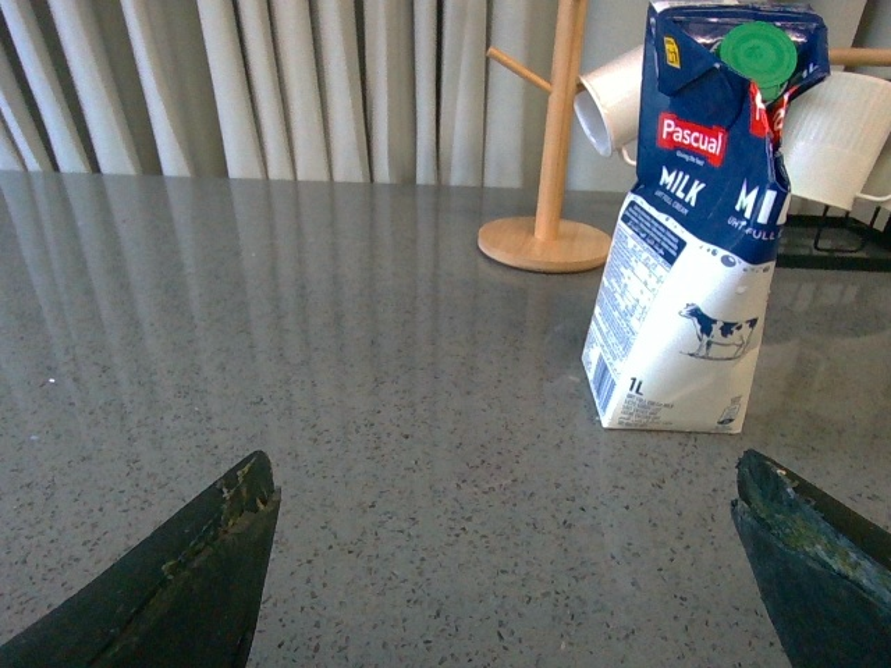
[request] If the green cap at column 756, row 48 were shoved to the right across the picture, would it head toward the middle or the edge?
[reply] the edge
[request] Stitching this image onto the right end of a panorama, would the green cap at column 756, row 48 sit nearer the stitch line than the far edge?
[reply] no
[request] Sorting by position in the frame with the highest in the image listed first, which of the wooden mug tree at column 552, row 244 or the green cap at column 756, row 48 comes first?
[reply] the green cap
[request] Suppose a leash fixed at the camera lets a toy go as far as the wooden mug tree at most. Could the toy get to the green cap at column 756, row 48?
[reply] yes
